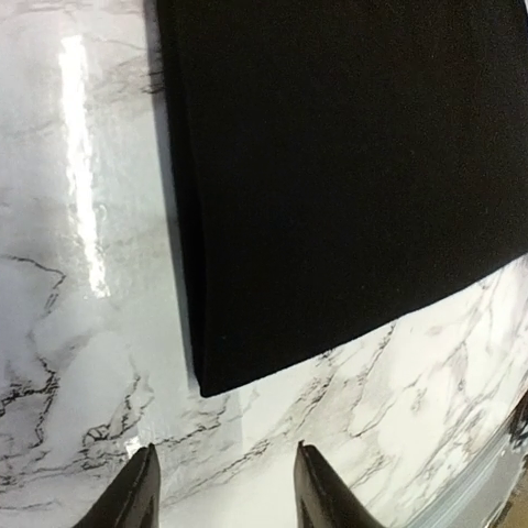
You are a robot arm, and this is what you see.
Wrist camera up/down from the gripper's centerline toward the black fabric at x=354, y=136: up
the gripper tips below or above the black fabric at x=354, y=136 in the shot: below
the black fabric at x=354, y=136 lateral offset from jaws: right: 0.04 metres
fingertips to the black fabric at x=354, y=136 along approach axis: 0.06 metres
